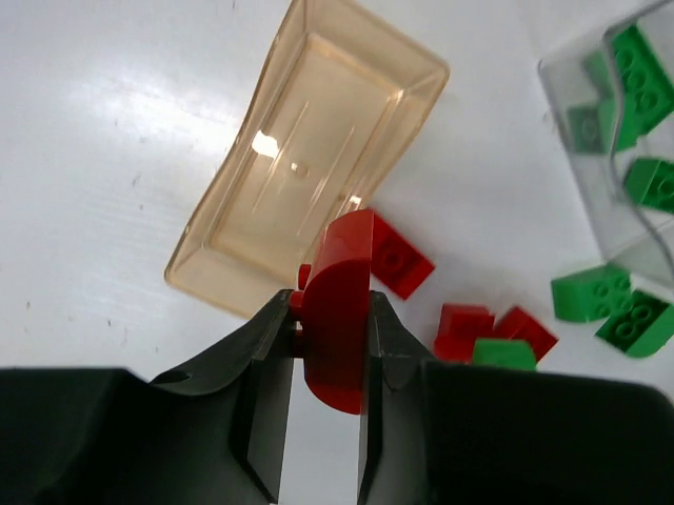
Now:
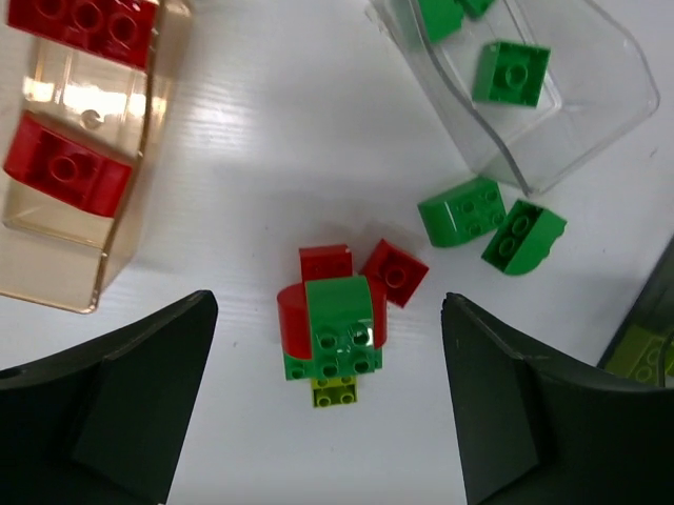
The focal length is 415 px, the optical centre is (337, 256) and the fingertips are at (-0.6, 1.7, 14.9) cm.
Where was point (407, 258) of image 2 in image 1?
[539, 327]
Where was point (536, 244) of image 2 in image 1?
[658, 333]
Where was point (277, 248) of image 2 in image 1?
[426, 300]
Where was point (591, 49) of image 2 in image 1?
out of view
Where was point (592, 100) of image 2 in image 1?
out of view
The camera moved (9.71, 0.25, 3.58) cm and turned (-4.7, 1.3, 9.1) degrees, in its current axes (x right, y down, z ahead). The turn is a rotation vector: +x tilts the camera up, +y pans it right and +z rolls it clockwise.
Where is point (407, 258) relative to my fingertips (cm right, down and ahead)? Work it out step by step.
Match in image 1: (539, 327)
Lens distortion: small
With the camera's turn undone = (539, 327) rotated by (4.7, -1.3, -9.1) degrees = (532, 261)
Parallax in x = 532 - 407 = 125 px
Pixels from centre = 532 - 337 = 195 px
Depth = (focal length · move right - pixels from centre · move ahead) / parallax = (415 · 9.71 - 195 · 3.58) / 125 = (4029.65 - 698.1) / 125 = 3331.55 / 125 = 26.7 cm
Right of the camera = (x - centre x) · depth / focal length = (407 - 337) · 26.7 / 415 = 4.5 cm
Down from the camera = (y - centre y) · depth / focal length = (258 - 256) · 26.7 / 415 = 0.1 cm
From the fingertips = (right, down, depth) - fingertips = (4.5, 0.1, 26.7) - (-0.6, 1.7, 14.9) = (5.1, -1.6, 11.8) cm
Between the fingers? no
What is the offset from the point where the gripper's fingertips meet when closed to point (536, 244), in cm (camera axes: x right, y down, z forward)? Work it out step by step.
Match in image 1: (658, 333)
Lens distortion: small
With the camera's turn undone = (658, 333) rotated by (4.7, -1.3, -9.1) degrees = (646, 248)
Parallax in x = 646 - 536 = 110 px
Pixels from centre = 646 - 337 = 309 px
Depth = (focal length · move right - pixels from centre · move ahead) / parallax = (415 · 9.71 - 309 · 3.58) / 110 = (4029.65 - 1106.22) / 110 = 2923.43 / 110 = 26.6 cm
Right of the camera = (x - centre x) · depth / focal length = (536 - 337) · 26.6 / 415 = 12.8 cm
Down from the camera = (y - centre y) · depth / focal length = (244 - 256) · 26.6 / 415 = -0.8 cm
From the fingertips = (right, down, depth) - fingertips = (12.8, -0.8, 26.6) - (-0.6, 1.7, 14.9) = (13.4, -2.5, 11.7) cm
Between the fingers? no
